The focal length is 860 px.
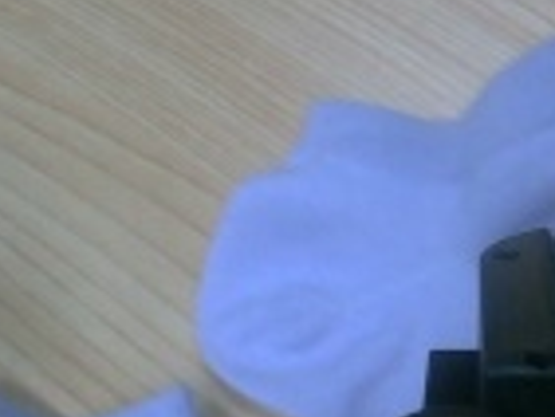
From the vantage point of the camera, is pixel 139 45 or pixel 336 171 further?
pixel 139 45

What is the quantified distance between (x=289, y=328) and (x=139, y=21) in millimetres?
106

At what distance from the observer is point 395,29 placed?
0.22 m

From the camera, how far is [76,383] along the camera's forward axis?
0.20 meters

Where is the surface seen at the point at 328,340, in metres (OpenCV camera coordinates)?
(0.011, 0.027, 0.178)

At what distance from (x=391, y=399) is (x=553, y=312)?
9.0 cm

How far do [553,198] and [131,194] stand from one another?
0.340ft

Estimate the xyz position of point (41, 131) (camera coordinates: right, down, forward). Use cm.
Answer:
(-5.9, -1.9, 24.2)

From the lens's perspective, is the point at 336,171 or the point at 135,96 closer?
the point at 336,171

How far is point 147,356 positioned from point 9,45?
0.354ft

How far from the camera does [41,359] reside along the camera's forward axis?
0.21 m

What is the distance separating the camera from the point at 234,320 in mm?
190

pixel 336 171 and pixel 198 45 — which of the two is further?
pixel 198 45

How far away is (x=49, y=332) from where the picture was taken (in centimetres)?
21.2

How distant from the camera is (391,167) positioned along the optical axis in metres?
0.19

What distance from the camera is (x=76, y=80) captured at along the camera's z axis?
9.69 inches

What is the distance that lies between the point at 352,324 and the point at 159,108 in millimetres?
85

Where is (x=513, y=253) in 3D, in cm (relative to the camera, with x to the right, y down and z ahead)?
(2.9, 0.5, 10.1)

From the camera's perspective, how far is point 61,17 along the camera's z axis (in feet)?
0.85

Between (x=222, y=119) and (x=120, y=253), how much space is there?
4.1cm

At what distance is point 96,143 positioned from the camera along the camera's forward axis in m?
0.23
